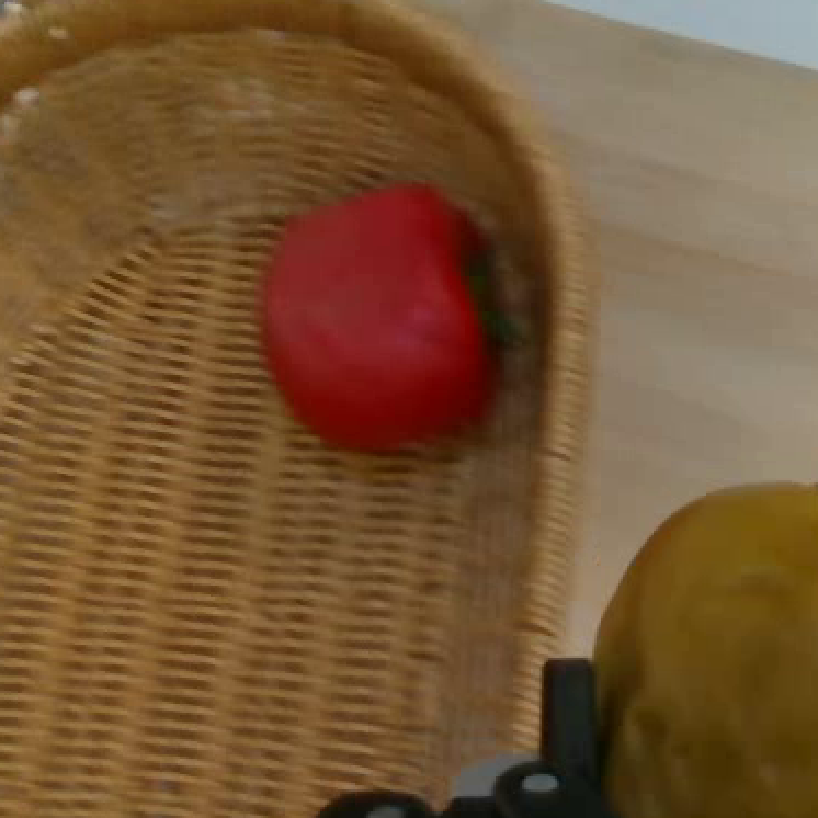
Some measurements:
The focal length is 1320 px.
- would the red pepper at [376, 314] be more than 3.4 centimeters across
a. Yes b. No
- a
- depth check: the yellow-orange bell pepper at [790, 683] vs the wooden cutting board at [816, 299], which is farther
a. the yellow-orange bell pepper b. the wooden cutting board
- b
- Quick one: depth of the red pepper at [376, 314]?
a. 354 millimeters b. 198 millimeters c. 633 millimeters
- a
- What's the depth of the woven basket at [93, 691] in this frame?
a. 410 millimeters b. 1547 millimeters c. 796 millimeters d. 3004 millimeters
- a
